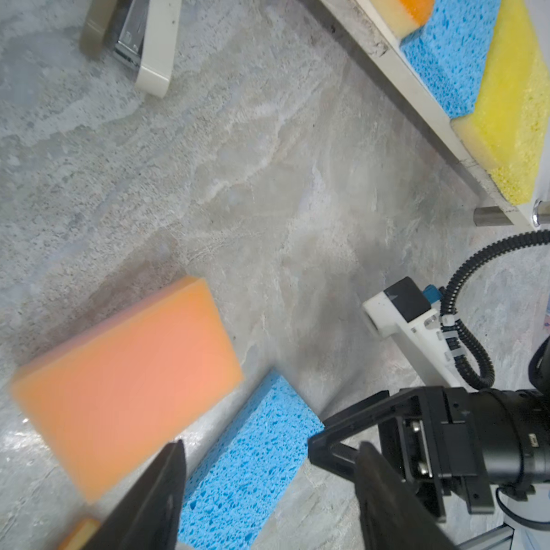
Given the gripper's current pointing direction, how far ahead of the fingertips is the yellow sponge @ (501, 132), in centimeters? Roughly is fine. 22 centimeters
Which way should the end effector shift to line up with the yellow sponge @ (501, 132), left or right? right
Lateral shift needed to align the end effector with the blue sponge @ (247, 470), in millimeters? left by 14 millimeters
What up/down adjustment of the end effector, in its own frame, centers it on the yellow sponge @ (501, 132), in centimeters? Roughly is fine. up by 8 centimeters
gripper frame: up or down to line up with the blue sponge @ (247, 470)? down
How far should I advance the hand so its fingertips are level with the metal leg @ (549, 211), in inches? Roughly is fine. 11 inches
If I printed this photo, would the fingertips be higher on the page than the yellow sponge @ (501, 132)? no
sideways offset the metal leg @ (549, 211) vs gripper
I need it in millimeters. right by 331 millimeters
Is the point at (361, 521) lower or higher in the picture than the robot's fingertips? lower
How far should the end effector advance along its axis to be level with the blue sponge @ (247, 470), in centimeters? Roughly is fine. 8 centimeters
